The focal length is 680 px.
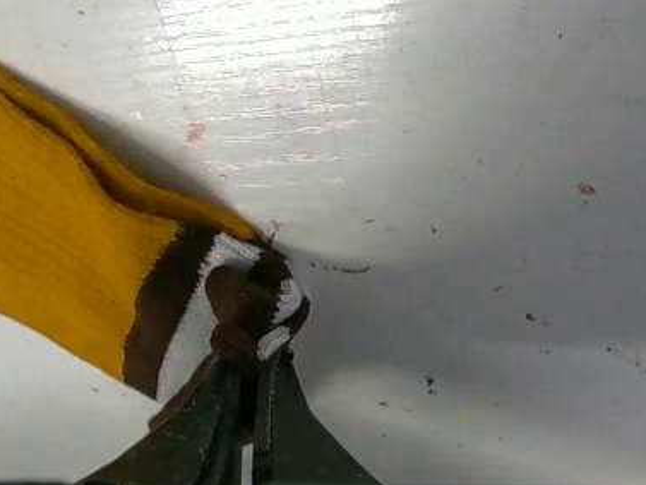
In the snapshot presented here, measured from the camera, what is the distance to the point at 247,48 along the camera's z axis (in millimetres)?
120

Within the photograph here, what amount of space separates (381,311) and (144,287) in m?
0.057

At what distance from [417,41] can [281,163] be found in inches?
1.44

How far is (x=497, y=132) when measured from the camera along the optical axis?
0.375 ft

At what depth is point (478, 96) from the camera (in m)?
0.112

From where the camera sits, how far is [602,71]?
103 millimetres

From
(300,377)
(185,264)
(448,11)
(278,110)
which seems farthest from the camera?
(300,377)

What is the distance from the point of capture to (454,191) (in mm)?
124

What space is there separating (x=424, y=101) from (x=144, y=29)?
0.173ft

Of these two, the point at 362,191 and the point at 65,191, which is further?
the point at 65,191

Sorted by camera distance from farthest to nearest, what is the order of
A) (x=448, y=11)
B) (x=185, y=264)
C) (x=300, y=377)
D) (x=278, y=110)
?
(x=300, y=377) → (x=185, y=264) → (x=278, y=110) → (x=448, y=11)

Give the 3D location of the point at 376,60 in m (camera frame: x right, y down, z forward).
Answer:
(0.009, -0.030, 0.114)

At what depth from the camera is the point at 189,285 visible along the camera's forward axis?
155 mm

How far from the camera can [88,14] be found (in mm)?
126

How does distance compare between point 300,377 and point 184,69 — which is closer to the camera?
point 184,69

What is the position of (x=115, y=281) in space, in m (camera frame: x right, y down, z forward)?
(-0.052, 0.010, 0.165)

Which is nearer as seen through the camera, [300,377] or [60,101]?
[60,101]

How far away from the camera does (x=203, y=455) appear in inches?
3.37

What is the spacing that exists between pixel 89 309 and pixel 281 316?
6.2cm

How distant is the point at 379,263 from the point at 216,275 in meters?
0.036

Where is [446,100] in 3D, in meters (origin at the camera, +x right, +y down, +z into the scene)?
(0.020, -0.023, 0.114)

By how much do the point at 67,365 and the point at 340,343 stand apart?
0.102m

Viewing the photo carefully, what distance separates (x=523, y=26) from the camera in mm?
103
